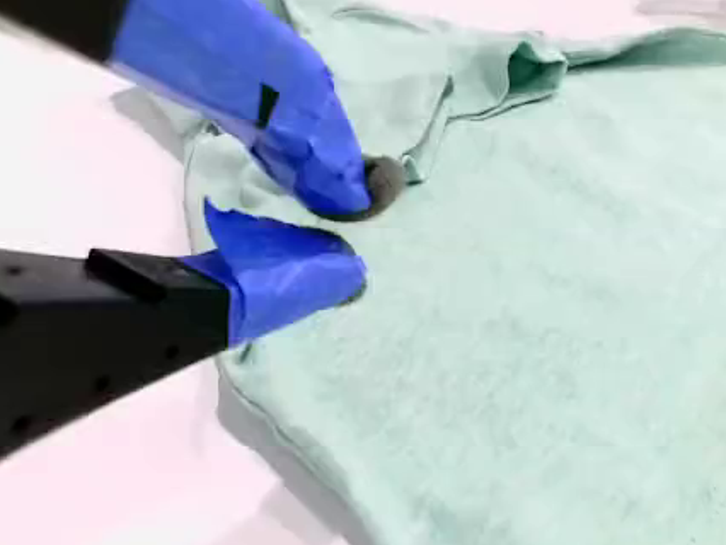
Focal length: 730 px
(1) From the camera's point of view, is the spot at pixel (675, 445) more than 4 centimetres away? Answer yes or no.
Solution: Yes
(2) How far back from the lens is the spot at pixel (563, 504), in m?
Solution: 0.086 metres
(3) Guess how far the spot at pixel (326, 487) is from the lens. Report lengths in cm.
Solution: 9.4 centimetres
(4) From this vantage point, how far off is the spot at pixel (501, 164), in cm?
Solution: 14.8 centimetres
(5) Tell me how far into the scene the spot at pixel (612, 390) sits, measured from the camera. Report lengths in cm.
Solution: 9.9 centimetres
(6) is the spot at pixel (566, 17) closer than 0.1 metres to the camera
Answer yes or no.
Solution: No
